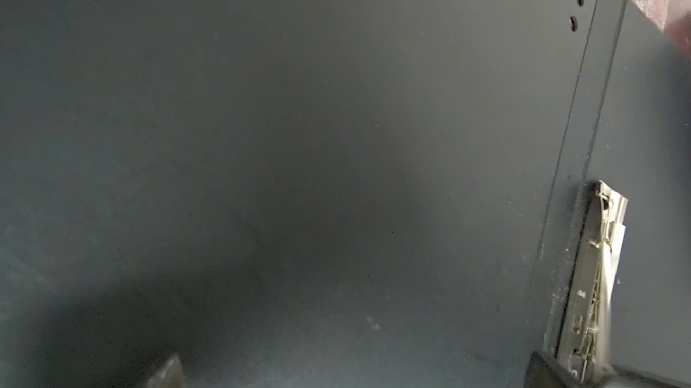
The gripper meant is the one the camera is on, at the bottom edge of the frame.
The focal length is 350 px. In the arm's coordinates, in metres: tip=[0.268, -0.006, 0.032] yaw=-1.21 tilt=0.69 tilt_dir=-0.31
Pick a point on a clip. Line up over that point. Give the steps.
Clip: at (592, 284)
Where the gripper would land: (315, 343)
Error right in the image ~ 0.154 m
Error up in the image ~ 0.002 m
Image right, in the arm's axes = (cos(yaw), sin(yaw)) = (cos(-1.21), sin(-1.21)) = (0.353, -0.936)
Image up, in the arm's axes = (-sin(yaw), cos(yaw)) = (0.936, 0.353)
Move = error right * image right + error up * image up = 0.154 * (0.353, -0.936) + 0.002 * (0.936, 0.353) = (0.056, -0.143) m
Target = tip + move = (0.268, -0.006) + (0.056, -0.143) = (0.324, -0.149) m
Distance to move = sqrt(0.056**2 + (-0.143)**2) = 0.154 m
Already lined up (within 0.02 m)? 0.154 >= 0.02, so no
